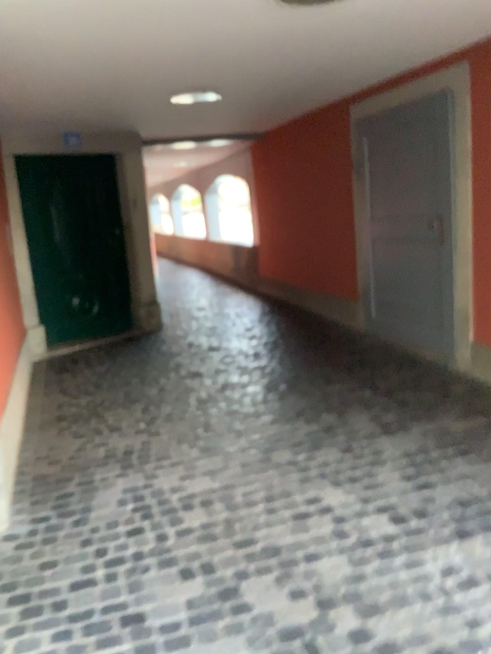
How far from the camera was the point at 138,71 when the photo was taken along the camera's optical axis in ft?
10.9

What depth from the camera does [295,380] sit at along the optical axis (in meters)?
4.37

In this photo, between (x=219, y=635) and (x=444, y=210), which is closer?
(x=219, y=635)

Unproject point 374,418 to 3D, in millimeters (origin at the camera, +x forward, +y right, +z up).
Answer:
(3562, 784, -558)

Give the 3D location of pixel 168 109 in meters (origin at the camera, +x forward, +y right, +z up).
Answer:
(4.58, -0.61, 1.72)

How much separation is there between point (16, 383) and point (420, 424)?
2.53 meters

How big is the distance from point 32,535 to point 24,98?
8.89 ft

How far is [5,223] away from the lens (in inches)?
164

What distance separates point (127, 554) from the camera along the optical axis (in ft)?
7.65

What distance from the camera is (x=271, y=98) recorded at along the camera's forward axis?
4.54 metres

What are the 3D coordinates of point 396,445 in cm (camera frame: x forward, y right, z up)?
(317, 81, -64)

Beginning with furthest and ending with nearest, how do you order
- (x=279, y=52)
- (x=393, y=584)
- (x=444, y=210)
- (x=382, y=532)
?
1. (x=444, y=210)
2. (x=279, y=52)
3. (x=382, y=532)
4. (x=393, y=584)

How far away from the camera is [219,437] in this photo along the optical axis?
3.41 meters

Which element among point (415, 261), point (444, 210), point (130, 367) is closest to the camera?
point (444, 210)

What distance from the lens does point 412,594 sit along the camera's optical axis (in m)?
2.04

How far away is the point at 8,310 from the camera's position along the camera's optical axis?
3720 millimetres

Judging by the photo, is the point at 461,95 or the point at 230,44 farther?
the point at 461,95

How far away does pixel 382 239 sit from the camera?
191 inches

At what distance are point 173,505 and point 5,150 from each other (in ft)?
11.2

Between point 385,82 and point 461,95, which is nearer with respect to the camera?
point 461,95

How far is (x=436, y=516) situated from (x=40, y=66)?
295cm

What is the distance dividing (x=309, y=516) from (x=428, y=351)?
2341 millimetres

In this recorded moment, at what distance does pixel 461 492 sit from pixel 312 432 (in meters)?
0.96
